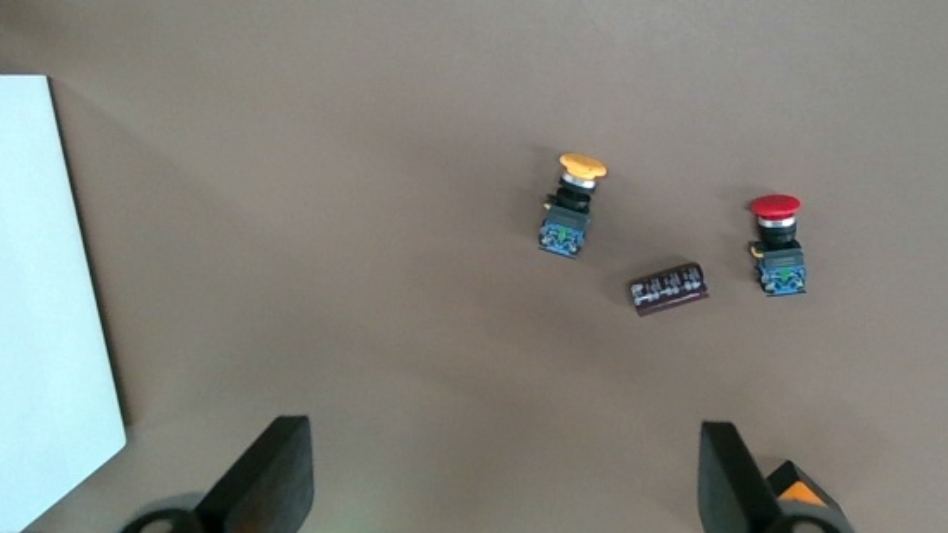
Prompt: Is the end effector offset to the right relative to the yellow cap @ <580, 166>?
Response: no

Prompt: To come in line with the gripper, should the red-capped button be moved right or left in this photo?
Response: left

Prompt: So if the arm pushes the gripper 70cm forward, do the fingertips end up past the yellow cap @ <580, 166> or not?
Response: yes

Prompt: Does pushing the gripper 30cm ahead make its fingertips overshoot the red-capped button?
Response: no

